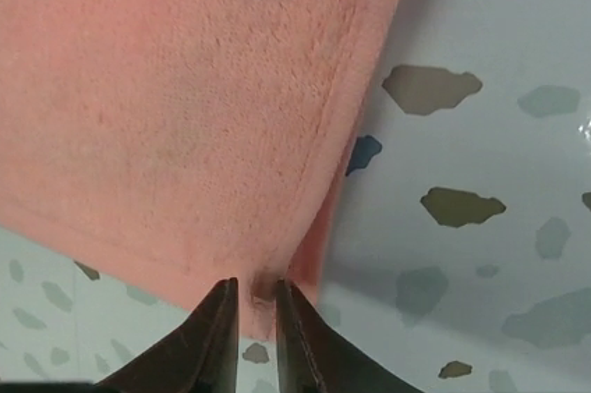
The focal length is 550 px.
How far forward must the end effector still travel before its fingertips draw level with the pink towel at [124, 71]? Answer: 4.6 cm
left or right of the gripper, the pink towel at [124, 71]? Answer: Left
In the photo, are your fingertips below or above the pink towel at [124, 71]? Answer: Below
